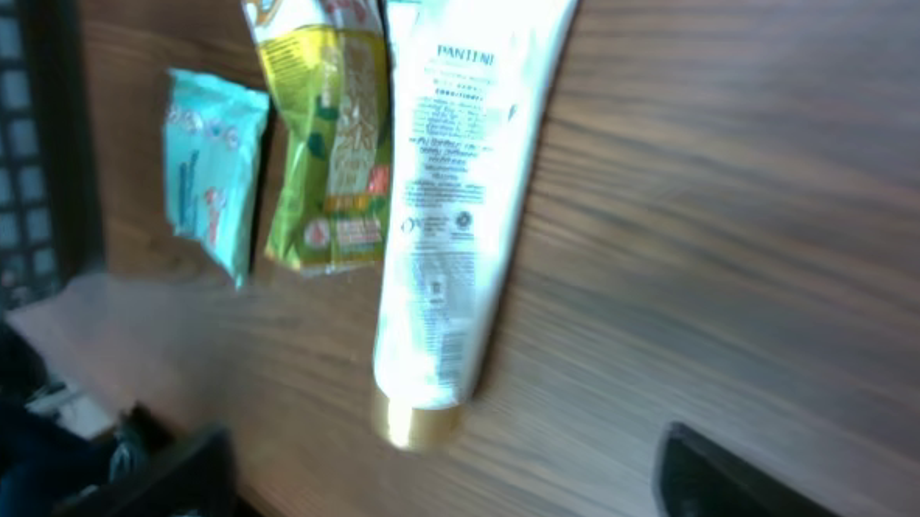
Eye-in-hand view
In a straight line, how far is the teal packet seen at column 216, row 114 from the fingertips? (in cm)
27.8 centimetres.

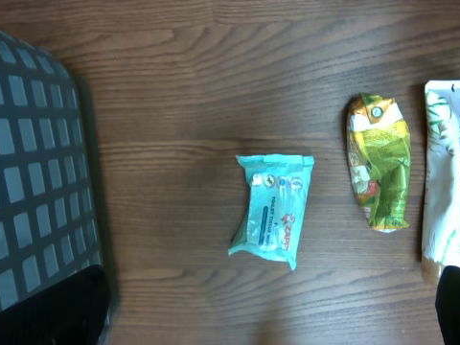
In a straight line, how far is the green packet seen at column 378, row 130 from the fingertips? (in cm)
23.6 centimetres.

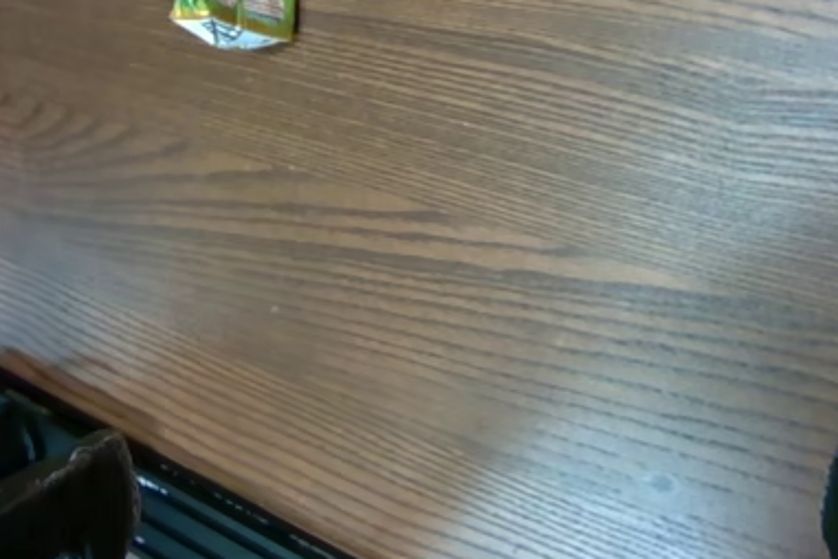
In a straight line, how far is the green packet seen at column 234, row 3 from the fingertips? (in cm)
32.9 centimetres.

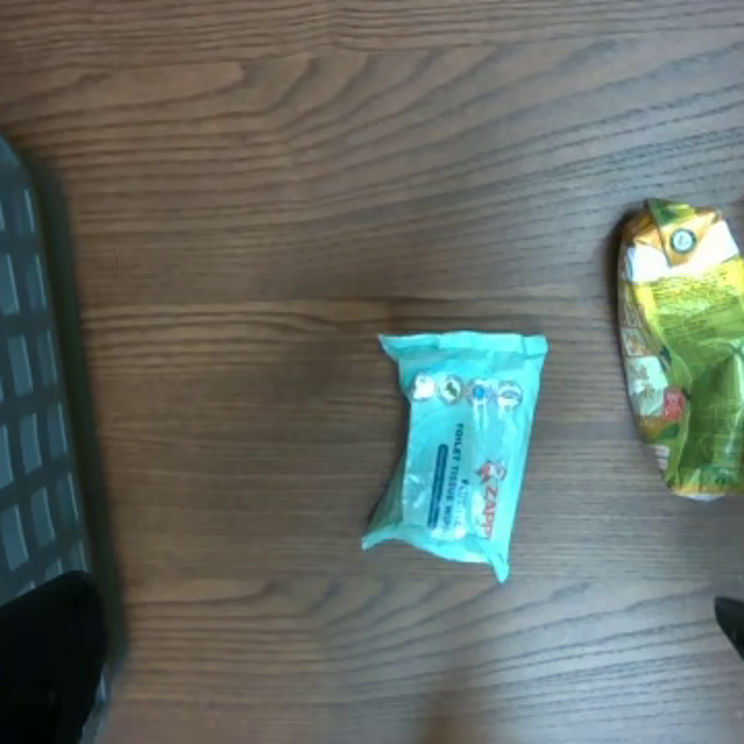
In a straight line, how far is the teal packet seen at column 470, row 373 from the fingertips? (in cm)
24.8 centimetres.

